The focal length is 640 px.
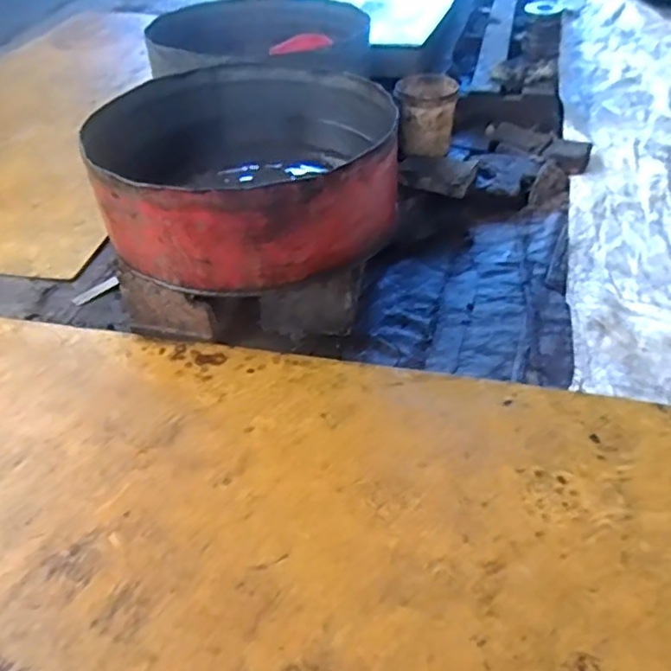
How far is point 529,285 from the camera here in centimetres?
132.7

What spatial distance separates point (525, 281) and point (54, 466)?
0.964 m

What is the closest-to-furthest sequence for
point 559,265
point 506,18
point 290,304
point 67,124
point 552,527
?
point 552,527 < point 290,304 < point 559,265 < point 67,124 < point 506,18

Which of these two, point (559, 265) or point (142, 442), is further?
point (559, 265)

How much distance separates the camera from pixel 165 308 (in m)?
1.200

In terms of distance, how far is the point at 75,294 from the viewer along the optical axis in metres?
1.347

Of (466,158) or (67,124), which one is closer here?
(466,158)

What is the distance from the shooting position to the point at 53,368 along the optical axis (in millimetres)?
1174

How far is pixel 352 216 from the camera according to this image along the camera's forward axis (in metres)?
1.051

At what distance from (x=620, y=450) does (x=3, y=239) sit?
1387 mm

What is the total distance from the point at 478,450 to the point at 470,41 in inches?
67.75

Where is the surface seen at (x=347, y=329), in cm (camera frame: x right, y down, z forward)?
(2.3, -1.1, 122.6)

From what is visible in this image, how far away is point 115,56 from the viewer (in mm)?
2435

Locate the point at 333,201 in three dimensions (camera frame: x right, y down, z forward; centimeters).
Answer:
(-0.3, -21.2, 100.1)

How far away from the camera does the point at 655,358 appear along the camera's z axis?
1176 mm

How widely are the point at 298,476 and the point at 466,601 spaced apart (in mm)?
307

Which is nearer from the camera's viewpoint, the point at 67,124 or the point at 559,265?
the point at 559,265

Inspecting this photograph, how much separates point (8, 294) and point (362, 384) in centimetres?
79.4

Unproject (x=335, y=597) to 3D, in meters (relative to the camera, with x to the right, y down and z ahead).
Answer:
(0.001, 0.351, 0.850)

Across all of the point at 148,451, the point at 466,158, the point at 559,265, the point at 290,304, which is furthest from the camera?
the point at 466,158

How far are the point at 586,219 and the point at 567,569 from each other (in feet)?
2.955

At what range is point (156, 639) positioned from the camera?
2.711 feet

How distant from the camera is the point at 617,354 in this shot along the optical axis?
3.877 ft
